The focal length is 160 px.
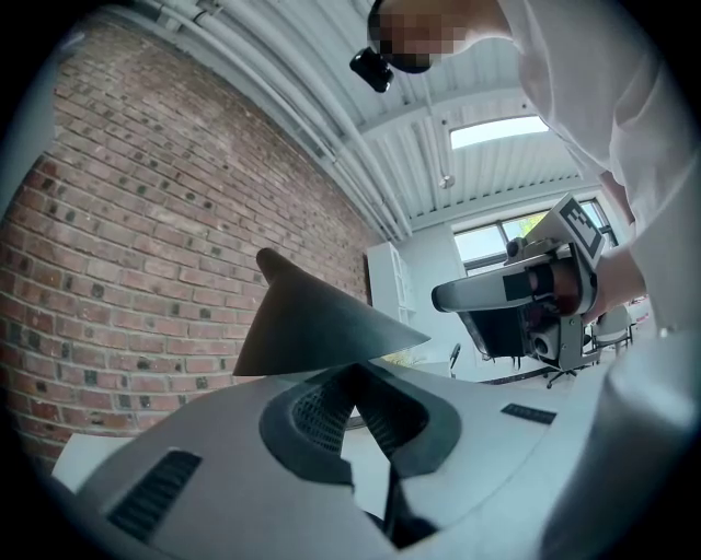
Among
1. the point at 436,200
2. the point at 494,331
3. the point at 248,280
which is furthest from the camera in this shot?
the point at 436,200

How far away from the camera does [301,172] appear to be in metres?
1.108

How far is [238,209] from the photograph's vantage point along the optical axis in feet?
2.051

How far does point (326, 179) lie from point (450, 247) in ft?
6.936

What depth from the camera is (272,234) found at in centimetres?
78.1

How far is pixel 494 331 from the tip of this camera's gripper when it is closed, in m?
0.132

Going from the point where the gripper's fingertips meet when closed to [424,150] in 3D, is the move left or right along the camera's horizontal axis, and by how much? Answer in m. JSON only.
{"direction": "right", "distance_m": 0.815}

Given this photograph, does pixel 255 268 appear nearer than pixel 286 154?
Yes

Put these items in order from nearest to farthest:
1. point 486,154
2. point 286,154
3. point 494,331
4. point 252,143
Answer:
point 494,331, point 252,143, point 286,154, point 486,154

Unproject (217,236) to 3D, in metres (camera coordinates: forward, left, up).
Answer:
(0.531, 0.530, 0.164)

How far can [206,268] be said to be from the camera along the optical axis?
480 mm

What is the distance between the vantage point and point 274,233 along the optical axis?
79.7 centimetres

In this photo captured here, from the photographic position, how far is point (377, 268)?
161.5cm

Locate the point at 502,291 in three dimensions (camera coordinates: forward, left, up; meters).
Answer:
(0.101, -0.112, -0.010)

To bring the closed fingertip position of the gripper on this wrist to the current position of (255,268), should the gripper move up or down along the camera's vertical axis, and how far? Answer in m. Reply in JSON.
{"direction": "up", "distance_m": 0.098}

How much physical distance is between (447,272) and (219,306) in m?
2.671

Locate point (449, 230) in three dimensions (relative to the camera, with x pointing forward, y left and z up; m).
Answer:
(2.509, -1.611, 0.818)

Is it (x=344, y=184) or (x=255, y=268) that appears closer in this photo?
(x=255, y=268)

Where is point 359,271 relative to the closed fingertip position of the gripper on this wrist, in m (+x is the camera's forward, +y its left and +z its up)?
(1.500, -0.052, 0.121)

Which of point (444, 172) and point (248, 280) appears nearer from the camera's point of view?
point (248, 280)

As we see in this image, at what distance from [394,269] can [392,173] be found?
4.242ft

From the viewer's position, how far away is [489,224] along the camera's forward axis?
7.946 ft

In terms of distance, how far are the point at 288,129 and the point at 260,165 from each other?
63.1cm

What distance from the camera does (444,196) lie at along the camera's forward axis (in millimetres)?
2281

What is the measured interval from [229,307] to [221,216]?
0.377m

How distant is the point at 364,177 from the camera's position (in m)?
1.526

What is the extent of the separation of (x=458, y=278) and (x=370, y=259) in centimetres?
152.3
